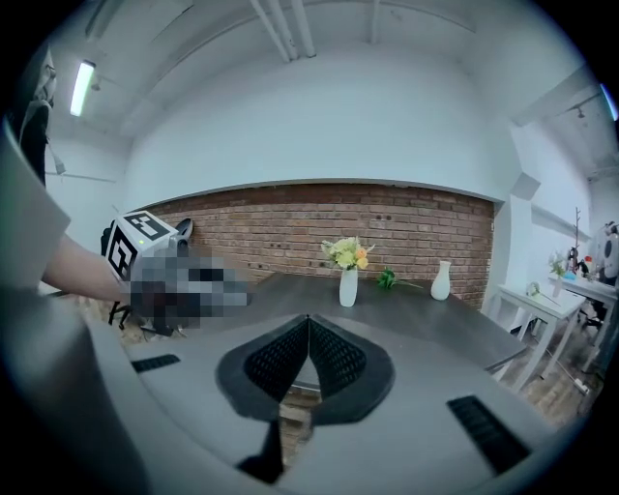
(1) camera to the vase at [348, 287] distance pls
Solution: approx. 625 millimetres
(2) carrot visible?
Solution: nope
